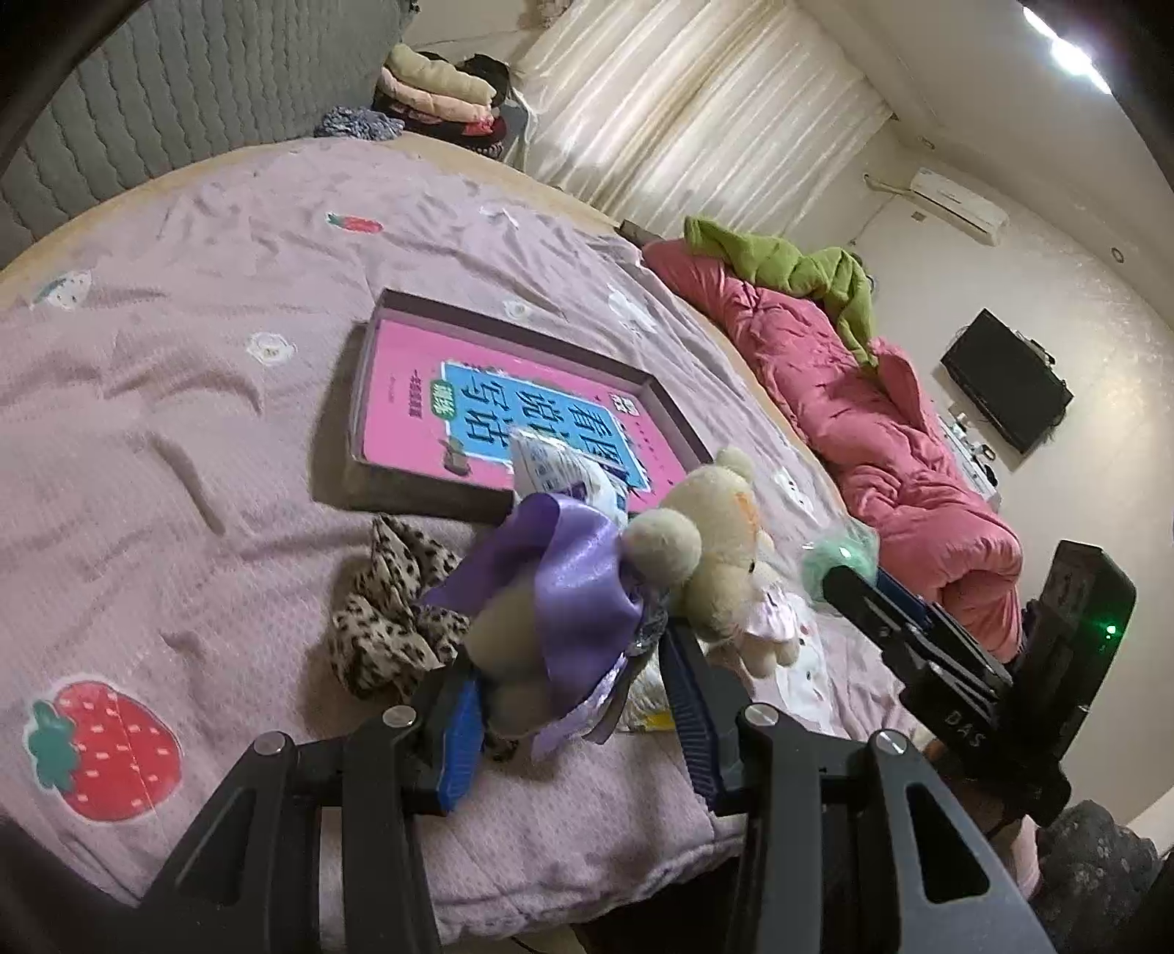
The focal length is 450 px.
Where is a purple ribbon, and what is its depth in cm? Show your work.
Location: (585, 610)
Endpoints: (488, 537), (624, 651)
Span in the image = sqrt((624 - 488)^2 + (651 - 537)^2) = 177 px
Actual span: about 3.9 cm
Depth = focal length * actual span / span in the image = 450 * 3.9 / 177 = 9.9 cm
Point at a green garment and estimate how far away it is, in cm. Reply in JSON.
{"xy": [829, 276], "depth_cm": 99.7}
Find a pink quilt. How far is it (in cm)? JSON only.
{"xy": [870, 425], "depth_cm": 79.1}
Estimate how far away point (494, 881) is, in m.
0.138
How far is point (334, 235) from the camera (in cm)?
37.3
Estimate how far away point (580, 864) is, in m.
0.160
